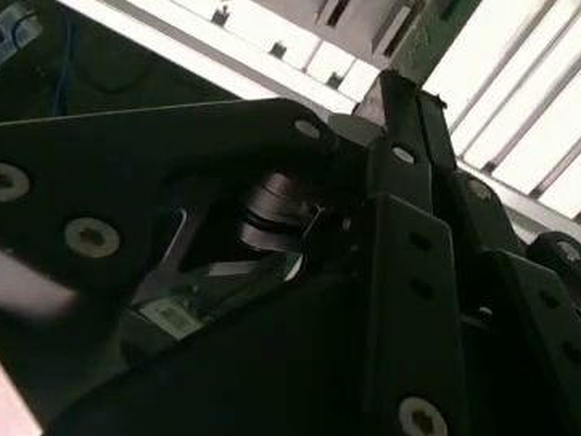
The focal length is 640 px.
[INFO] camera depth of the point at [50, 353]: 75 millimeters
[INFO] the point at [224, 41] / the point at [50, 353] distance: 338 millimeters
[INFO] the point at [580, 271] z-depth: 114 millimeters
